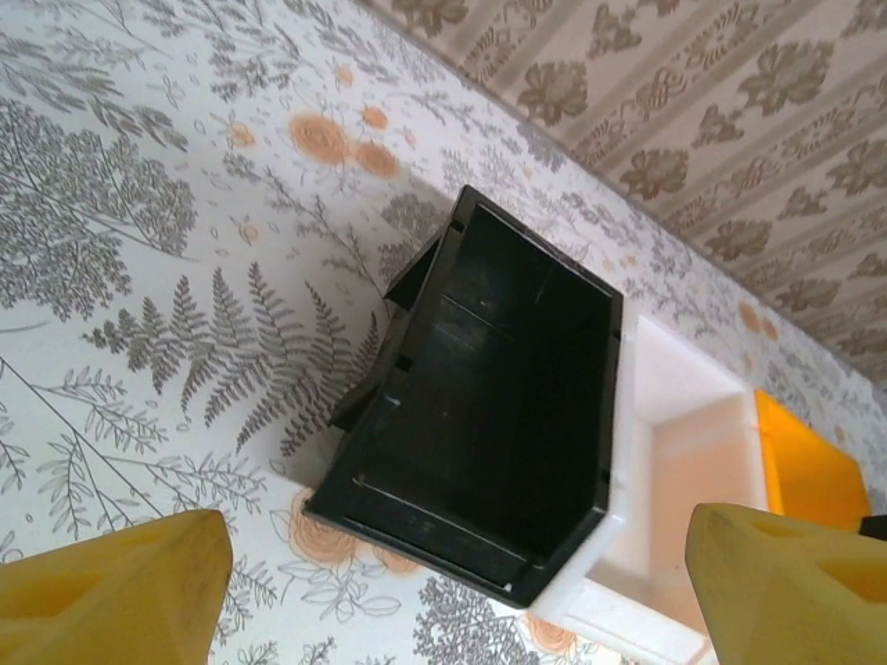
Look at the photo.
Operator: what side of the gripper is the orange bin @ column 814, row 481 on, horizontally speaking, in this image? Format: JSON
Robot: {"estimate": "right"}
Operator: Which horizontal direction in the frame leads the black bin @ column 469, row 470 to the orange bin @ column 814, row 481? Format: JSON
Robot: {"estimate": "right"}
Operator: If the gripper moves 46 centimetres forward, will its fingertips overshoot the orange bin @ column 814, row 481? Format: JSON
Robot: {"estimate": true}
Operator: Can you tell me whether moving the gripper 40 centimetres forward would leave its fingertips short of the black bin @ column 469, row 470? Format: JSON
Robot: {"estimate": false}
